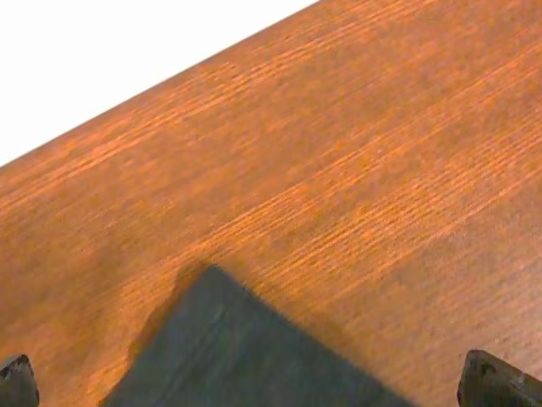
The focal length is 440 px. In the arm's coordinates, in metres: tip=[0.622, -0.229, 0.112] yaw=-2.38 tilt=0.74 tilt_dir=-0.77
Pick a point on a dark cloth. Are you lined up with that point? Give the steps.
Dark cloth: pixel (237, 394)
Going straight down, the gripper lands at: (258, 362)
Gap right in the image: about -0.010 m
Gap up in the image: about -0.014 m
Image right, in the arm's axes = (cos(yaw), sin(yaw)) = (cos(-2.38), sin(-2.38)) = (-0.724, -0.690)
Image up, in the arm's axes = (-sin(yaw), cos(yaw)) = (0.690, -0.724)
Move = gap right * image right + gap up * image up = -0.010 * (-0.724, -0.690) + (-0.014) * (0.690, -0.724) = (-0.002, 0.017) m
Target = tip + move = (0.622, -0.229) + (-0.002, 0.017) = (0.620, -0.212) m
Length of the move = sqrt((-0.002)^2 + 0.017^2) = 0.017 m
Lined up (within 0.02 m)? 0.017 < 0.02, so yes
